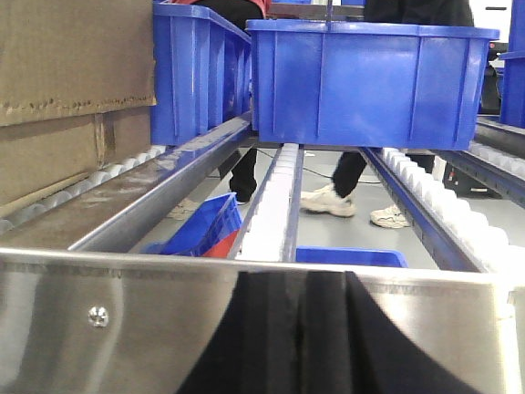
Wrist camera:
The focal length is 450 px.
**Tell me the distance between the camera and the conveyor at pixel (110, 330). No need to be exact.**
19 centimeters

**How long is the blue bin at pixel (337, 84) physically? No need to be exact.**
33 centimeters

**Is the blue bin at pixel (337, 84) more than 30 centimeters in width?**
no

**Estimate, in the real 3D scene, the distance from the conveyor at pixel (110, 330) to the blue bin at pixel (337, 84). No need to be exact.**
53 centimeters

